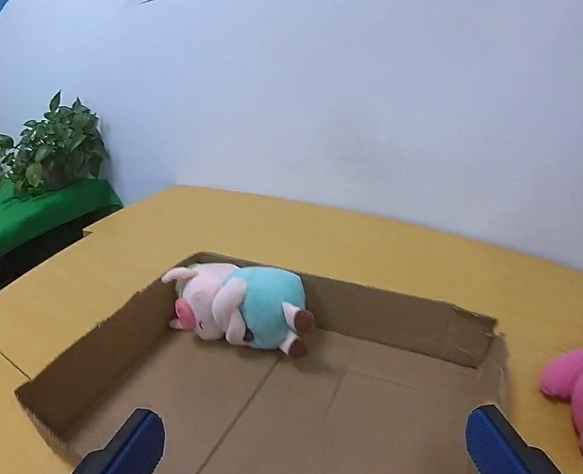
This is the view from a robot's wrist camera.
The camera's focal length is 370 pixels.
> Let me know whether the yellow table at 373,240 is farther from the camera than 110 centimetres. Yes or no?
no
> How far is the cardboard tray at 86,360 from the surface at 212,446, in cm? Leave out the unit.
17.5
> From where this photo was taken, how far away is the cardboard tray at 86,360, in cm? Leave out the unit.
35.4
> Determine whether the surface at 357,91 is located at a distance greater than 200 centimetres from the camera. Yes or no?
no
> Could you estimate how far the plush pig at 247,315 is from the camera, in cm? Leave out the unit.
42.1
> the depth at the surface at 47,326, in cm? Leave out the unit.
48.7
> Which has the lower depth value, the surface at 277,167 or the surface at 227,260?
surface at 227,260
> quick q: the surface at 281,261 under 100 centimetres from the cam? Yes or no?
yes
